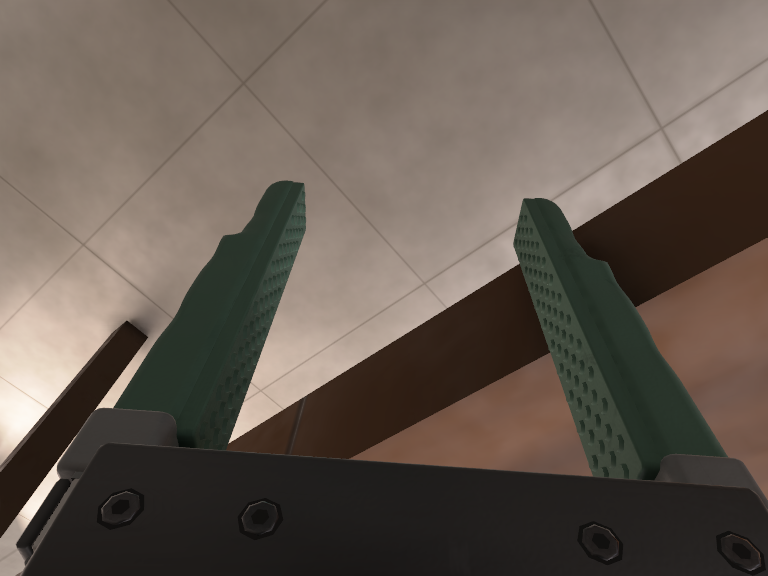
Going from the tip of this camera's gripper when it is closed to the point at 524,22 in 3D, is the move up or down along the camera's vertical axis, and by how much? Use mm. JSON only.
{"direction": "up", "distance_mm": 388}

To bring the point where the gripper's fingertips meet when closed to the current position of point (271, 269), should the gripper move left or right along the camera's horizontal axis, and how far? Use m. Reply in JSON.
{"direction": "left", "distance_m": 0.036}

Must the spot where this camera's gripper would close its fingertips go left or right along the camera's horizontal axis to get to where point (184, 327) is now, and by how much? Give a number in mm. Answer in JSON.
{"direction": "left", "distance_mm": 47}

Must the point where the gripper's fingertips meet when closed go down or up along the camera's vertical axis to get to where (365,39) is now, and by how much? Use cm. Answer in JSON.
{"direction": "up", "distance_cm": 37.5}

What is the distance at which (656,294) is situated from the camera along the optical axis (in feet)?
0.43

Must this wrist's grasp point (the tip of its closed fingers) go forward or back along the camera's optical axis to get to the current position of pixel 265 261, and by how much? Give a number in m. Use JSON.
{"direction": "back", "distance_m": 0.045}

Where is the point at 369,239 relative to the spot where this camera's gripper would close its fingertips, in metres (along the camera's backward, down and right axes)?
(-0.855, -0.072, -0.037)

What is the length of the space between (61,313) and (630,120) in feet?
4.03

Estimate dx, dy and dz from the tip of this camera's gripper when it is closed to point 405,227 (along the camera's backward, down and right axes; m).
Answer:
(-0.836, -0.093, 0.033)

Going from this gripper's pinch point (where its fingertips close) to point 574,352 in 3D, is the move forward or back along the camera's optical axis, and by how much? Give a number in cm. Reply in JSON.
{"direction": "back", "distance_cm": 5.7}

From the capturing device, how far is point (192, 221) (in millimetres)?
1025

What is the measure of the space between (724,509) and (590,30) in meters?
0.90

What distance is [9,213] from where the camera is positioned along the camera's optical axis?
104.2 cm

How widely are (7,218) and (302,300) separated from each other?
61.3 cm

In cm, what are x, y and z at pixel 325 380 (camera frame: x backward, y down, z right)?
(-122.6, 21.9, -13.8)

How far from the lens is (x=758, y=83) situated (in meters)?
0.83

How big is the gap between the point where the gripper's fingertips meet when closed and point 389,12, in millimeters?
760

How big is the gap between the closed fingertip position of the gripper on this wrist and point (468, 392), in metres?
0.06

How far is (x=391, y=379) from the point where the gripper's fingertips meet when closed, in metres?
0.06

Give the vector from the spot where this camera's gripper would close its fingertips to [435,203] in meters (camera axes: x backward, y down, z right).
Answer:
(-0.806, -0.135, 0.088)
